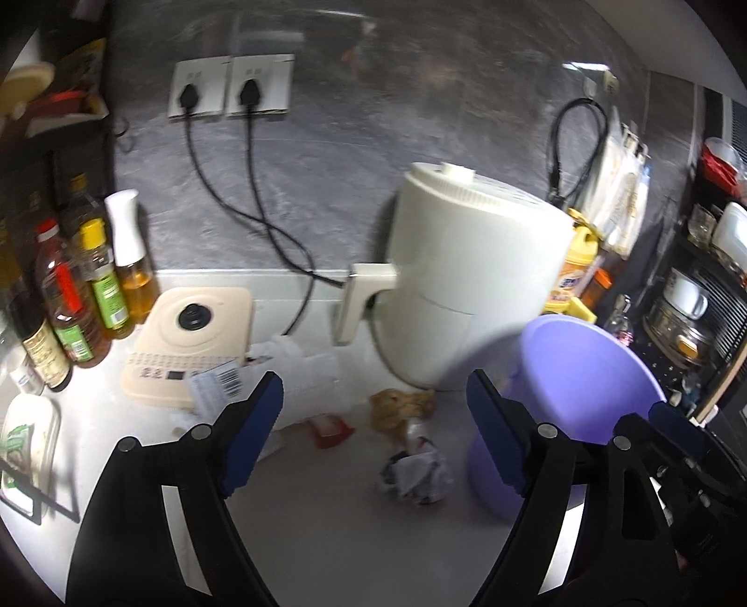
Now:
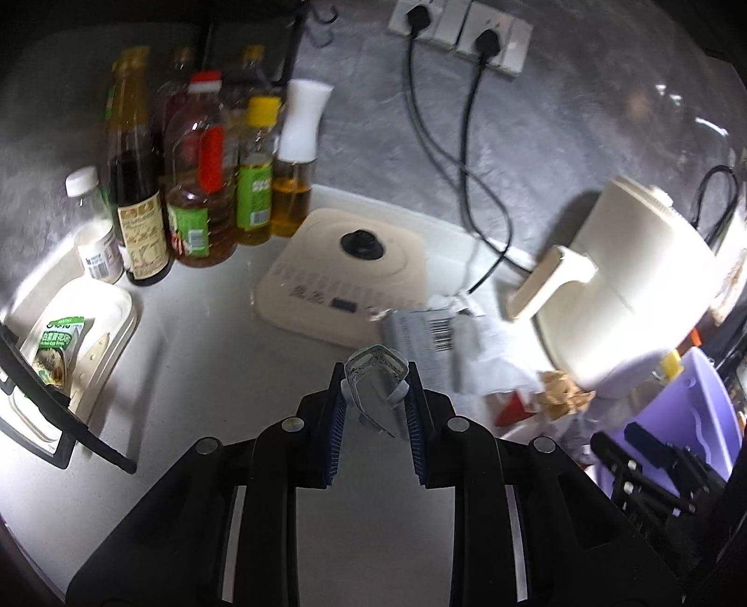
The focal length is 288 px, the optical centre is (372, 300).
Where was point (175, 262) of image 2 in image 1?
[75, 366]
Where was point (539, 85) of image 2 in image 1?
[314, 108]
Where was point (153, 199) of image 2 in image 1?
[43, 327]
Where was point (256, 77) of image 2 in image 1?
[86, 200]
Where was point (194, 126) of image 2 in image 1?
[50, 265]
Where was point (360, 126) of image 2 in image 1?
[173, 211]
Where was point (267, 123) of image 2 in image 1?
[97, 244]
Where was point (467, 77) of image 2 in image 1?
[242, 133]
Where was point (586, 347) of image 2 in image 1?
[411, 351]
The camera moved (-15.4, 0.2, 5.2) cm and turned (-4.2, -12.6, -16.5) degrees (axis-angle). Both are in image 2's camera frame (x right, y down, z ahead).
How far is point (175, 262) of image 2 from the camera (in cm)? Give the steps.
In image 1: (75, 366)
Lens distortion: too large to triangulate
Depth by eye: about 28.8 cm
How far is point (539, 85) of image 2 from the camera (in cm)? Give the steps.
In image 1: (314, 108)
Lens distortion: too large to triangulate
Depth by eye: about 25.4 cm
